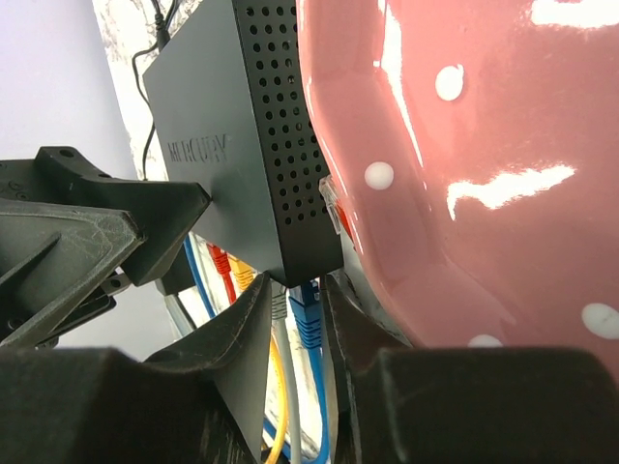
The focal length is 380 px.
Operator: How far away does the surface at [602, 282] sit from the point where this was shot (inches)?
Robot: 2.4 inches
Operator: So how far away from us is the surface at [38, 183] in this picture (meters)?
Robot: 0.210 meters
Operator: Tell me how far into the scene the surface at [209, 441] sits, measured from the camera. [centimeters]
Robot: 6.4 centimeters
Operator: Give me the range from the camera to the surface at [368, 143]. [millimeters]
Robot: 89 millimeters
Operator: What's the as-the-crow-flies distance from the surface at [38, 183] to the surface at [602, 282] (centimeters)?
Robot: 25.3 centimeters
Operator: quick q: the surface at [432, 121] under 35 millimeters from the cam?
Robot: no
